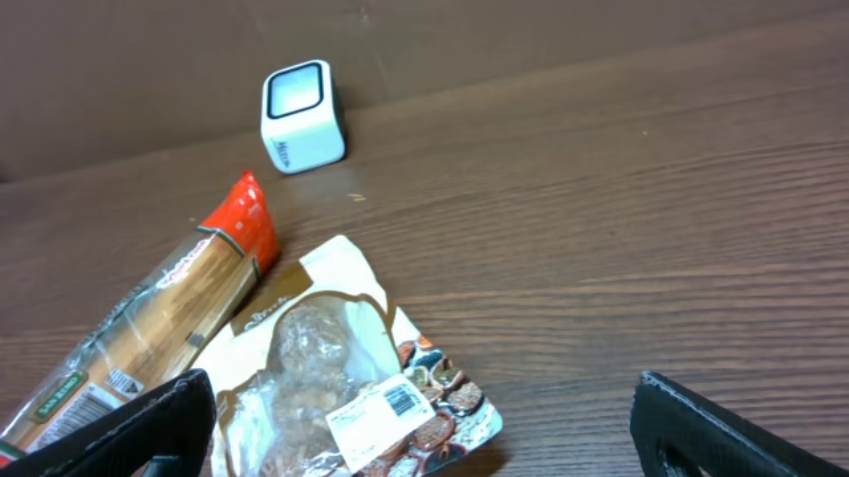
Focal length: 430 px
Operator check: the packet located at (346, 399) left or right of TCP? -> Left.
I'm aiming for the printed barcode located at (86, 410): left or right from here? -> Left.
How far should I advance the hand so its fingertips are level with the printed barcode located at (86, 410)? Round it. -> ~0.12m.
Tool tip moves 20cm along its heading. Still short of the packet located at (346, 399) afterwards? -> No.
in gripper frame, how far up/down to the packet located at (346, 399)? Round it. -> 0.11m down.
